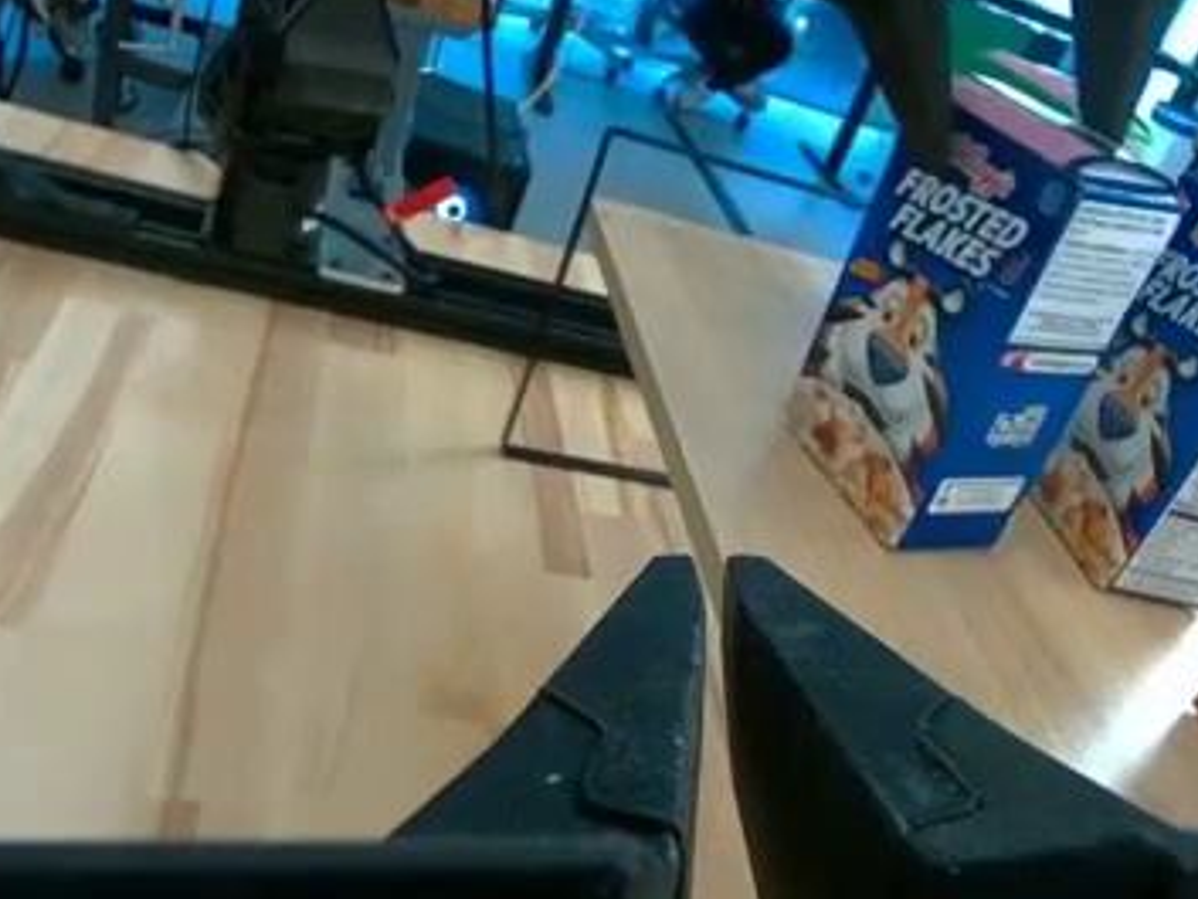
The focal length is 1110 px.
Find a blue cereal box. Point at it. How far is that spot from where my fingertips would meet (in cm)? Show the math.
Where the fingertips would meet: pixel (735, 616), depth ≈ 10.9 cm
Blue cereal box: pixel (1016, 235), depth ≈ 29.1 cm
Ahead = object depth - fingertip depth = 29.1 - 10.9 = 18.2 cm
Right of the fingertips ≈ 9.2 cm
Down from the fingertips ≈ -6.9 cm
Total distance = sqrt(ahead^2 + right^2 + down^2) = sqrt(18.2^2 + 9.2^2 + (-6.9)^2) = 21.5 cm
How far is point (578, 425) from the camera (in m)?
0.631
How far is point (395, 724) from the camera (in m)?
0.403
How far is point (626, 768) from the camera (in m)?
0.065
